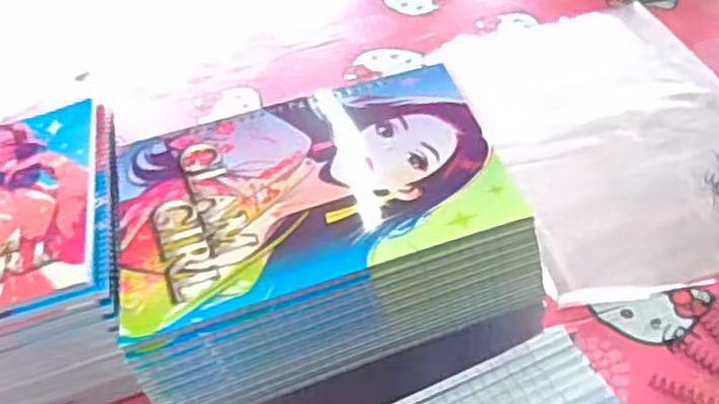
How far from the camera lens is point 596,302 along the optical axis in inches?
20.72

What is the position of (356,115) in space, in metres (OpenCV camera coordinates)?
(0.000, -0.050, 0.434)

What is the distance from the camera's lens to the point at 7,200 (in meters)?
0.535

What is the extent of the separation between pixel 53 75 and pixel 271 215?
0.618 meters

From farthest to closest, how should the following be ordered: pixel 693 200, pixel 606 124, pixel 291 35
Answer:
pixel 291 35
pixel 606 124
pixel 693 200

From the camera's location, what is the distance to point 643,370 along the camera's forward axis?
47.6 centimetres

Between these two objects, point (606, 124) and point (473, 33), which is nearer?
point (606, 124)

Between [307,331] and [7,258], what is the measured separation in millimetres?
231

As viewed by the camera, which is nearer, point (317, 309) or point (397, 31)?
point (317, 309)

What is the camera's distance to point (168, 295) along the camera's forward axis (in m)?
0.363

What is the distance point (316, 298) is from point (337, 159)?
91 mm

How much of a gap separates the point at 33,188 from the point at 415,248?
1.021 feet

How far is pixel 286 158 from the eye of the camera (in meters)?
0.420

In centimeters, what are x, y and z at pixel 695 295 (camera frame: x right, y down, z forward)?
(24.3, 6.8, 51.2)

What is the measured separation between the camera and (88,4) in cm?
106.7

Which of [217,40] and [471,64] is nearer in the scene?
[471,64]

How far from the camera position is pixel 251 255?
37.4cm

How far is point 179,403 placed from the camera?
0.362 m

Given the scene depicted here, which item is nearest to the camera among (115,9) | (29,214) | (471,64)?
(29,214)

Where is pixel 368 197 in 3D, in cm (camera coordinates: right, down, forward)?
(0.5, -0.2, 38.5)

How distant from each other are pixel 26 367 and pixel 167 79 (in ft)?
1.378

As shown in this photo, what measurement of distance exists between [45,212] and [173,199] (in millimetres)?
152

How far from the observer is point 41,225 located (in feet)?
1.673
